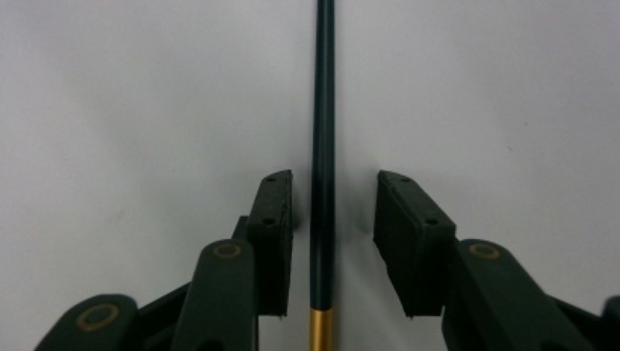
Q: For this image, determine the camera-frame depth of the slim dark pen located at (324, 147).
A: Looks like 4.2 in.
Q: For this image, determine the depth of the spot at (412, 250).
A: Looks like 2.8 in.
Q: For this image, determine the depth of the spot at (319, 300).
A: Looks like 4.3 in.
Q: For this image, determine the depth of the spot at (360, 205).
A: Looks like 4.4 in.
